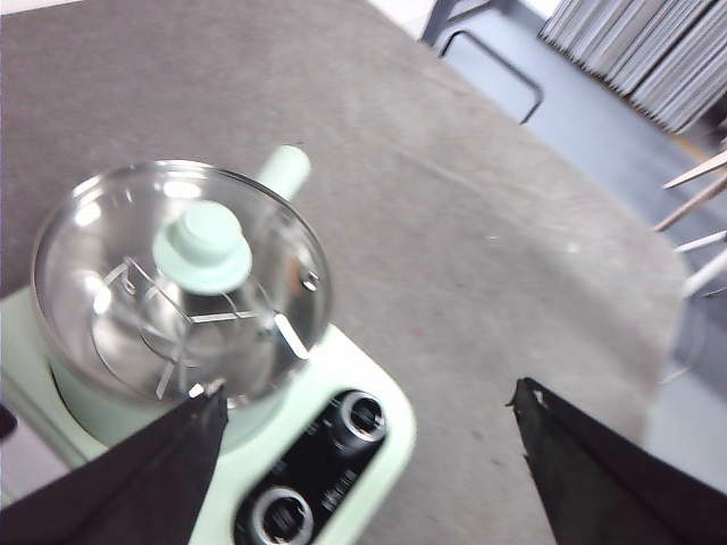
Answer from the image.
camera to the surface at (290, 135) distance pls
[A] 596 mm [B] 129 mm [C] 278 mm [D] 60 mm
[A] 596 mm
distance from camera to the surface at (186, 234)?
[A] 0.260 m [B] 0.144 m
[A] 0.260 m
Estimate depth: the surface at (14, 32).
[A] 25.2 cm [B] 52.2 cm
[B] 52.2 cm
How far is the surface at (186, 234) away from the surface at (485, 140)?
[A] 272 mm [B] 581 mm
[B] 581 mm
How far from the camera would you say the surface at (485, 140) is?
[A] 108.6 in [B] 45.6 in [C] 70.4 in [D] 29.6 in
[D] 29.6 in
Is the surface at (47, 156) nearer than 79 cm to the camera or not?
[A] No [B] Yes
[B] Yes
